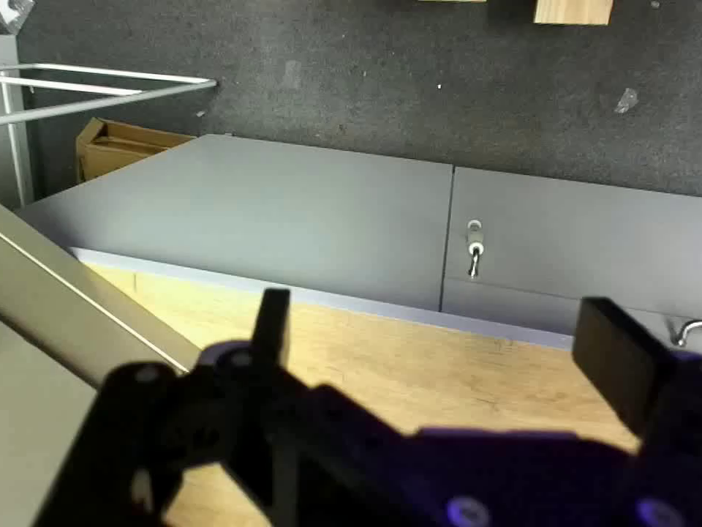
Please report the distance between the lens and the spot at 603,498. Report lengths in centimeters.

Approximately 8.1 cm.

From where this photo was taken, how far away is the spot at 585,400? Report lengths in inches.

About 20.8 in from the camera.

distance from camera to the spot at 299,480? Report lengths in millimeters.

Depth: 91 mm.

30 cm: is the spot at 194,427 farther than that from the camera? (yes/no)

no

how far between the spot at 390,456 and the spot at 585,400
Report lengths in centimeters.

Around 50.4 cm, point to point.

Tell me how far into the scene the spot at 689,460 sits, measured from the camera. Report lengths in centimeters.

Approximately 8.6 cm.

